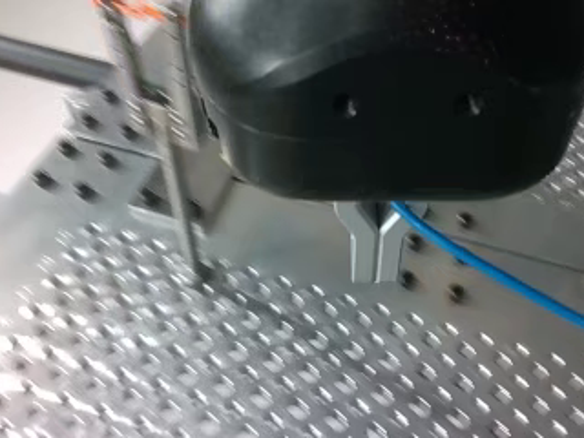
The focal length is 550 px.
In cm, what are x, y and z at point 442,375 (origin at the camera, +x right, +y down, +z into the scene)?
(8.1, 8.4, 29.3)

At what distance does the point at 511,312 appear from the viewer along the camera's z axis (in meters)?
0.32

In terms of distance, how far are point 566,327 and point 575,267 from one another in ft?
0.16

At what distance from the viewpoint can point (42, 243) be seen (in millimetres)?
343

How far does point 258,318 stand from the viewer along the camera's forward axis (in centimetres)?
31.4

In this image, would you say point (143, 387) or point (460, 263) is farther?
point (460, 263)

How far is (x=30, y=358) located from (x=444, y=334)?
22.1 centimetres

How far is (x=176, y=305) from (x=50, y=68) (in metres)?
0.30

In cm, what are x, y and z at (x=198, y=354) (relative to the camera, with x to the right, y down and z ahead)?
(-5.0, 7.3, 29.9)

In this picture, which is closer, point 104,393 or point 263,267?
point 104,393

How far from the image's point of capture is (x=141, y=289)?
0.32 metres

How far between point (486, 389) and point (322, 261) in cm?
11.9

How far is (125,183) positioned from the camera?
0.38 m

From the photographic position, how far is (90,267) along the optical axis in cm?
33.3

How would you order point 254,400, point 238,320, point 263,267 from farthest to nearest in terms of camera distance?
1. point 263,267
2. point 238,320
3. point 254,400

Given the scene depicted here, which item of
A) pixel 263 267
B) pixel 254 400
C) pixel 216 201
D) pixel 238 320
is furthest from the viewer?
pixel 216 201

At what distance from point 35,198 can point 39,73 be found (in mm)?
194

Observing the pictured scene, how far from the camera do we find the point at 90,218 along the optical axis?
356mm

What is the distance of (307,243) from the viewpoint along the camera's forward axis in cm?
35.0

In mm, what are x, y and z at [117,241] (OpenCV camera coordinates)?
(-105, 14, 346)

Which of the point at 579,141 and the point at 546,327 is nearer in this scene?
the point at 546,327

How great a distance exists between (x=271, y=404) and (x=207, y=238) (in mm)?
115

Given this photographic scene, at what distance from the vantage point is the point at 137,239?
1.137 feet
